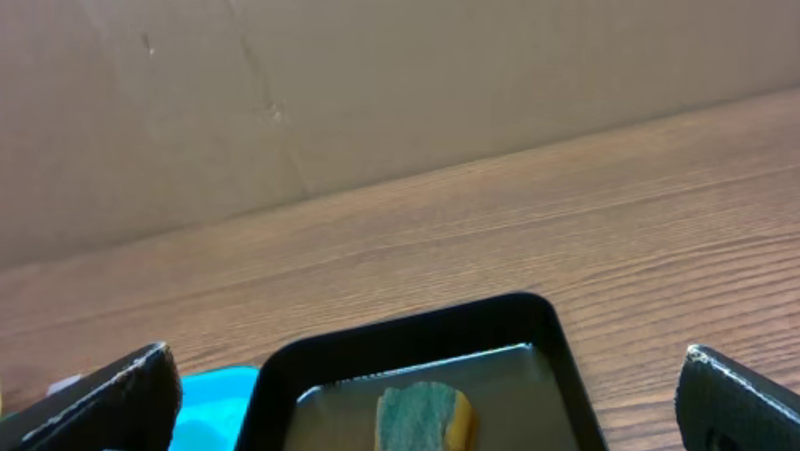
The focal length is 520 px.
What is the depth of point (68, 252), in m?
0.680
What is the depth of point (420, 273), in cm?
44.9
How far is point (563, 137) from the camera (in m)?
0.620
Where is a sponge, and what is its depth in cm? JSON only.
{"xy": [424, 413], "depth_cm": 27.6}
